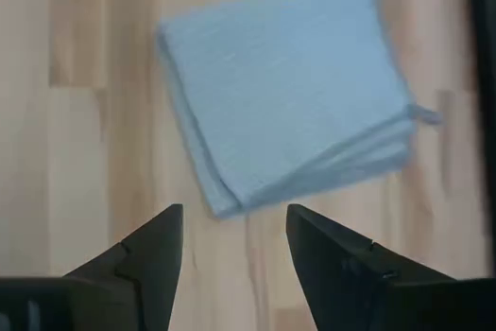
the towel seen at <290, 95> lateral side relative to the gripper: right
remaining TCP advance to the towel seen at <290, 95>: 181 mm
